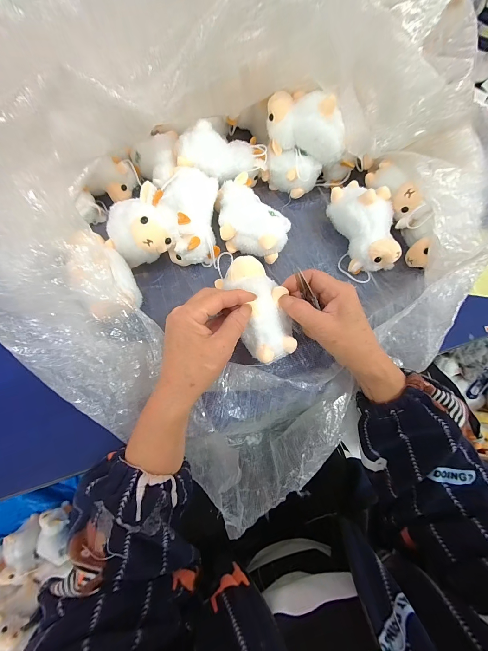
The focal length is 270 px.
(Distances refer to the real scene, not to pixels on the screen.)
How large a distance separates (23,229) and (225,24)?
260mm

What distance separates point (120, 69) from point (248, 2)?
0.132 m

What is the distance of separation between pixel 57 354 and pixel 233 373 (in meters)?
0.167

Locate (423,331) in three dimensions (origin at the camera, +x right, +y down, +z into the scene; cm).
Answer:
(20.5, 0.7, 31.0)

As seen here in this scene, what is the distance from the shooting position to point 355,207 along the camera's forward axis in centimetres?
33.8

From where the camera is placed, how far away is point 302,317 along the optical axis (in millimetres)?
265

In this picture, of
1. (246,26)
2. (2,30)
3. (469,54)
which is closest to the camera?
(2,30)

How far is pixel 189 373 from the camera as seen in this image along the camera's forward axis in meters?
0.228

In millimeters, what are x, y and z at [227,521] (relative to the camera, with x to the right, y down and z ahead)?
(-15, 172, 239)

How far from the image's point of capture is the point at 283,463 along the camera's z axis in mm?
286

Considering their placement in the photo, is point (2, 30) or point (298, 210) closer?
point (2, 30)

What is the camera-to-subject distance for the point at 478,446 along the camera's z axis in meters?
0.573

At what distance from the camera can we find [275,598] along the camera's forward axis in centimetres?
24.3

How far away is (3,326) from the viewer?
227mm

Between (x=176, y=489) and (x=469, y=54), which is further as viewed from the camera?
(x=469, y=54)

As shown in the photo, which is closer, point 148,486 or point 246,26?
point 148,486

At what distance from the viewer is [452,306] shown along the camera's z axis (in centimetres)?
29.9

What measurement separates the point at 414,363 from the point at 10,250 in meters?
0.432

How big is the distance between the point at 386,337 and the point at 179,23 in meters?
0.393

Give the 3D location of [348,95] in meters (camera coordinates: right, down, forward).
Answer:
(0.116, -0.257, 0.303)

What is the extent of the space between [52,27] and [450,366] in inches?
32.03

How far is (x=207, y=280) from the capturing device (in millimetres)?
361

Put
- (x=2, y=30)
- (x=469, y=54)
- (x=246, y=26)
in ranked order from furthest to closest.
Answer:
1. (x=469, y=54)
2. (x=246, y=26)
3. (x=2, y=30)
